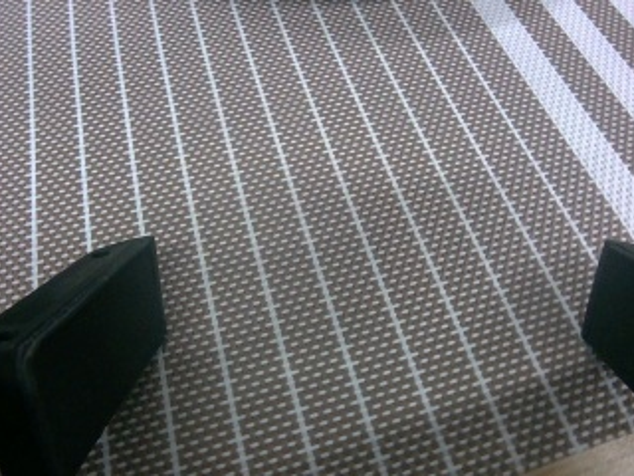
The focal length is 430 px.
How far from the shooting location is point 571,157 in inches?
4.47

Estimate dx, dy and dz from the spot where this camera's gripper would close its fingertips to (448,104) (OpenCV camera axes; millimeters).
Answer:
(24, -46, 10)

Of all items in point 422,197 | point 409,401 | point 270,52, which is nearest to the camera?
point 409,401

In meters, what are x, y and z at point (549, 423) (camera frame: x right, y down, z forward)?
(0.048, 0.038, 0.086)

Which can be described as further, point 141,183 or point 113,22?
point 113,22

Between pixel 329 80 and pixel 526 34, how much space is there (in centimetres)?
6.6

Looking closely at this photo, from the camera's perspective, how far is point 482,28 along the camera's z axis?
136 mm

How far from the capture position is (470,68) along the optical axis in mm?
129

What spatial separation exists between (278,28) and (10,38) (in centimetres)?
8.4

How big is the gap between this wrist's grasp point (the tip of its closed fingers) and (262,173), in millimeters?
37

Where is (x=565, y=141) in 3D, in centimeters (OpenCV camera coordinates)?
(6.9, -2.7, 11.6)

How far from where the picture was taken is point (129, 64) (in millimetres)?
133

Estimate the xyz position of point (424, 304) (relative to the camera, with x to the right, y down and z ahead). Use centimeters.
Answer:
(2.5, 1.5, 9.8)

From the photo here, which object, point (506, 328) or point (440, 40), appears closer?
point (506, 328)

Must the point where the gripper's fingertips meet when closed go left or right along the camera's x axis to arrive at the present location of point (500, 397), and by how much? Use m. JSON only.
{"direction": "right", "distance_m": 0.025}

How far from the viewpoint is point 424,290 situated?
0.099 meters

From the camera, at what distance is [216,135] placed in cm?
12.0

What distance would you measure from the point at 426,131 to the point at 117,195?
8.4 centimetres

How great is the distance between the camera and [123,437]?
3.46 inches

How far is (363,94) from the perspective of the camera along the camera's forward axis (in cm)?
12.5

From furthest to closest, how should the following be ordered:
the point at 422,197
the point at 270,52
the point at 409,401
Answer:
the point at 270,52 > the point at 422,197 > the point at 409,401

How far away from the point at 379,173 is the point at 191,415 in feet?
0.237

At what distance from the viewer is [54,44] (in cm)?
13.7

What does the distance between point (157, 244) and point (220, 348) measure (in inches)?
1.20

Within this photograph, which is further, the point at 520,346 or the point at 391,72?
the point at 391,72

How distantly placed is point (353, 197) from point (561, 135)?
0.062m

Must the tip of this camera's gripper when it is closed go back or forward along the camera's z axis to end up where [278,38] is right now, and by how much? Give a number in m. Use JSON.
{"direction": "forward", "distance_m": 0.023}
